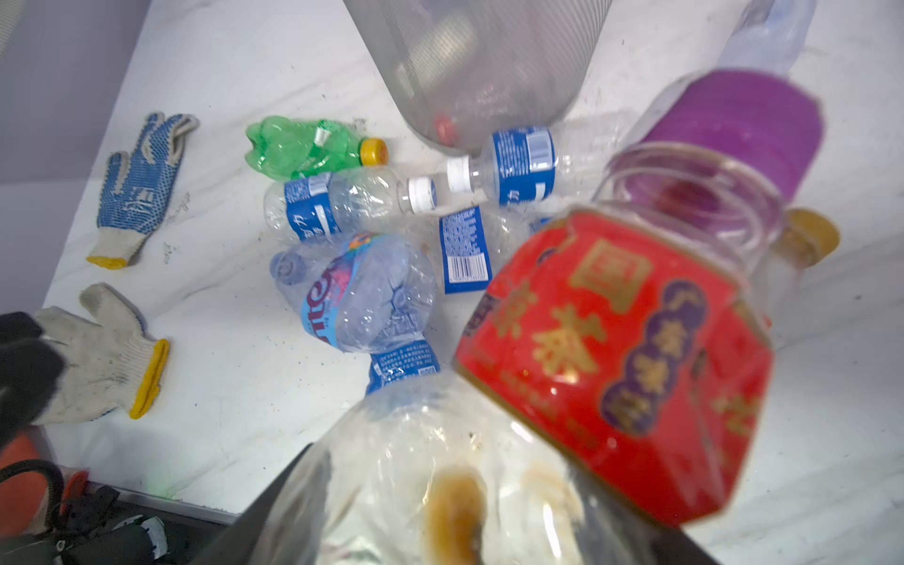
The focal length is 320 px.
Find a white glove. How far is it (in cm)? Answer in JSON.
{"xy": [114, 361], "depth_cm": 35.4}
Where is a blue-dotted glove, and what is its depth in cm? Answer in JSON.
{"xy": [139, 179], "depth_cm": 42.2}
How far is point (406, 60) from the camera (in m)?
0.244
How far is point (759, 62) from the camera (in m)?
0.258
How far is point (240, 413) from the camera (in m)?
0.320
